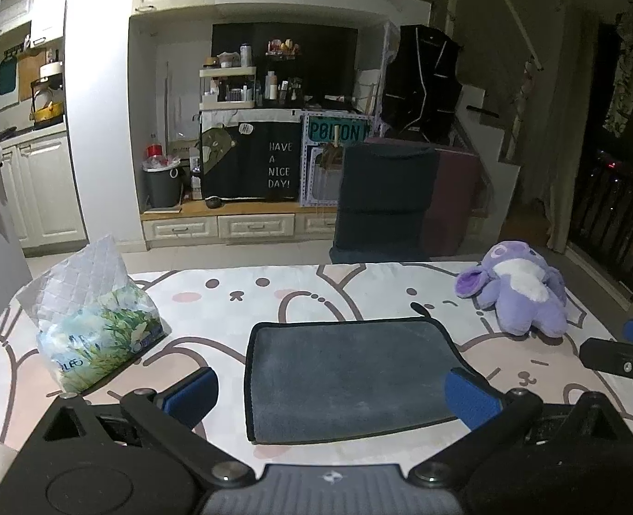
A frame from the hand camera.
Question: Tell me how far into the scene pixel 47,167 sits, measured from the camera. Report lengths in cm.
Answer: I'd estimate 165.8 cm.

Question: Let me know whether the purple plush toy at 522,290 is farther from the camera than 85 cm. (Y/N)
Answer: N.

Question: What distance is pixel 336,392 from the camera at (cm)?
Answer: 38.2 cm from the camera.

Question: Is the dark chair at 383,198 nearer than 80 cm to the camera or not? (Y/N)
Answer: N.

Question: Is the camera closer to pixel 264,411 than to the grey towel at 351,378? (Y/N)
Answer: Y.

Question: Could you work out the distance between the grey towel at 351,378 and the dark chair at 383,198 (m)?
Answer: They're about 0.946 m apart.

